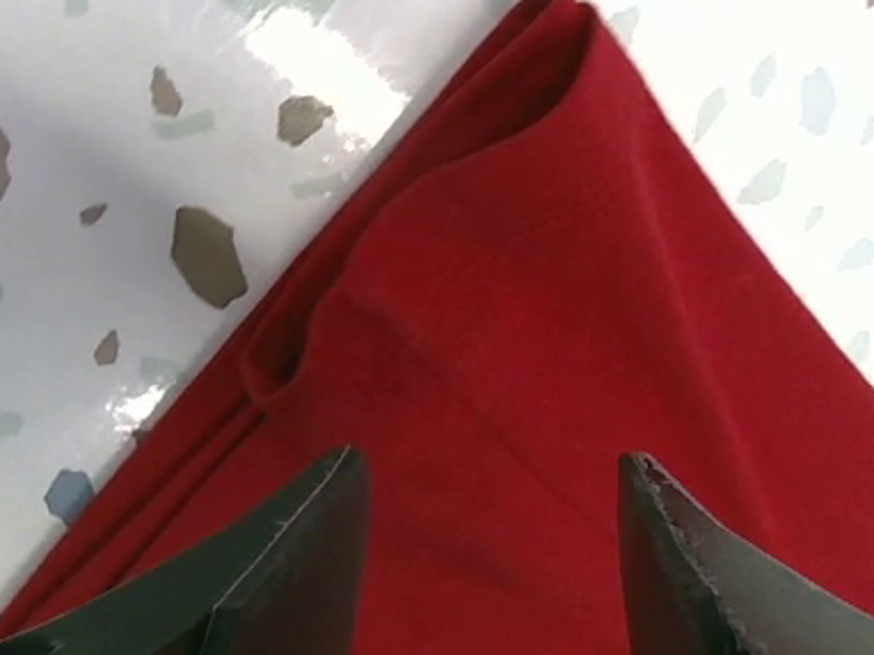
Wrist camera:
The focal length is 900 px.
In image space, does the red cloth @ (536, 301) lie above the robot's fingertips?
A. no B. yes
B
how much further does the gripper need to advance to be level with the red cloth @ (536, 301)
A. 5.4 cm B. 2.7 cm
A
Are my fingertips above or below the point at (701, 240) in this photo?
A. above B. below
B
